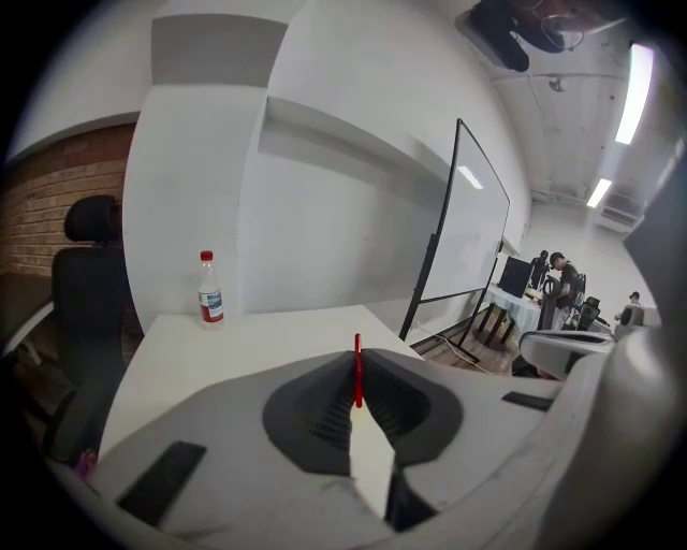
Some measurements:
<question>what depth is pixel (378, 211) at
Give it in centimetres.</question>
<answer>about 80.0 cm</answer>
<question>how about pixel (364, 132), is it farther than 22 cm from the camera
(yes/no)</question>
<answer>yes</answer>
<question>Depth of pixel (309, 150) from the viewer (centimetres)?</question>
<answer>about 55.0 cm</answer>
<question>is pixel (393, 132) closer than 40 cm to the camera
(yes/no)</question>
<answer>no</answer>
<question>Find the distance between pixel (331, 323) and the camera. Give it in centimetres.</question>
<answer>about 56.6 cm</answer>
